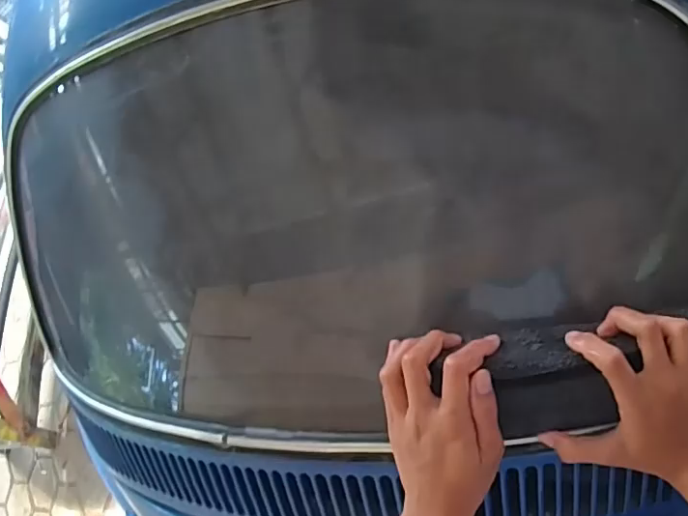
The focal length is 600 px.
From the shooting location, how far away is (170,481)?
0.612m

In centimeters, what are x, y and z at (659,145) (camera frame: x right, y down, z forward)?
(24.1, -10.1, 42.3)

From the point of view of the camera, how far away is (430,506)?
39.4 cm

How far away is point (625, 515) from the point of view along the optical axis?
46.6 centimetres

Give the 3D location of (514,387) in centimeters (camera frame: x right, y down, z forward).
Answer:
(12.0, 9.1, 39.9)

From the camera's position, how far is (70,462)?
6.598ft

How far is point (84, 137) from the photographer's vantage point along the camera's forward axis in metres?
0.800

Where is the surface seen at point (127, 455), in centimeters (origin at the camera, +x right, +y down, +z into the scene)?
(-27.1, 21.1, 65.3)

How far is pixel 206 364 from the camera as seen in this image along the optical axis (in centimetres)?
92.2

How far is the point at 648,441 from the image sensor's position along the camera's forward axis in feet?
1.218

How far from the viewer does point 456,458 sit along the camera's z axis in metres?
0.391

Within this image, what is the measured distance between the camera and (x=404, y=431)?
16.43 inches
